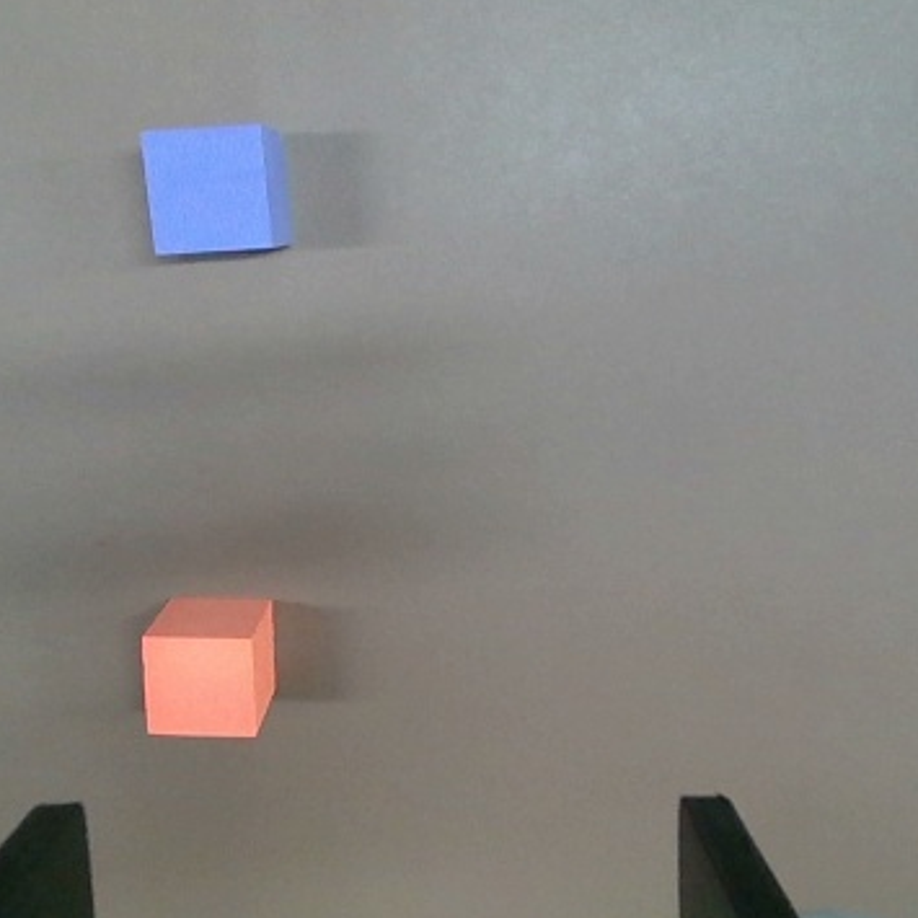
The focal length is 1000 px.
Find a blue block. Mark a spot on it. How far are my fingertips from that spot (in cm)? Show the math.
Where the fingertips would meet: pixel (385, 815), depth ≈ 16.4 cm
Blue block: pixel (218, 182), depth ≈ 49.0 cm
Ahead = object depth - fingertip depth = 49.0 - 16.4 = 32.6 cm
Right of the fingertips ≈ -10.3 cm
Down from the fingertips ≈ -19.2 cm
Total distance = sqrt(ahead^2 + right^2 + down^2) = sqrt(32.6^2 + (-10.3)^2 + (-19.2)^2) = 39.2 cm
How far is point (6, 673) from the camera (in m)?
0.623
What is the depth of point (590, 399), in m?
0.572
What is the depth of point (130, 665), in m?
0.620
